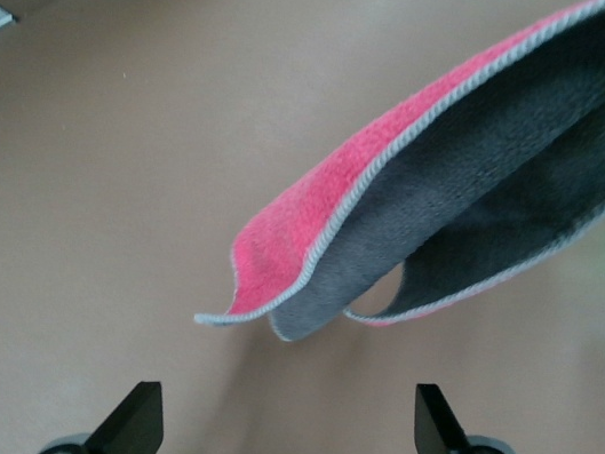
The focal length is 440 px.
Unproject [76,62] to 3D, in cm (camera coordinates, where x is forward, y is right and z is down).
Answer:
(47.6, -24.0, -17.5)

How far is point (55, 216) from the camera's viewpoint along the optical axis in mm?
398

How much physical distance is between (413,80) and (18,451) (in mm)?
641

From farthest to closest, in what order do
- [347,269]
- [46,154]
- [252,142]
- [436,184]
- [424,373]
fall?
1. [252,142]
2. [424,373]
3. [46,154]
4. [347,269]
5. [436,184]

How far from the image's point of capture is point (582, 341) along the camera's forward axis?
55.1 cm

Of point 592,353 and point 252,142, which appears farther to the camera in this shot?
point 592,353

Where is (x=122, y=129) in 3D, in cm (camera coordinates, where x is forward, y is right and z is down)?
(46.0, -18.4, -10.0)

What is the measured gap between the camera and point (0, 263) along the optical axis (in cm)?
36.6

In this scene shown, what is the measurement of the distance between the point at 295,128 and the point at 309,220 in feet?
1.204

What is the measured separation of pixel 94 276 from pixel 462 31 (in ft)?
2.434

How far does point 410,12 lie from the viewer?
2.499 feet

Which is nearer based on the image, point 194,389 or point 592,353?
point 194,389

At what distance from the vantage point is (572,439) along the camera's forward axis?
1.570 ft

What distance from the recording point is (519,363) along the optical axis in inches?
19.69

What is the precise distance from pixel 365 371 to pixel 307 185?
0.899 ft

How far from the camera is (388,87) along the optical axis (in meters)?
0.643

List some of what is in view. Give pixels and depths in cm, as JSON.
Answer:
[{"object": "towel", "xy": [463, 199], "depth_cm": 21.9}]

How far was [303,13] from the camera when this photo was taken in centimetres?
65.4
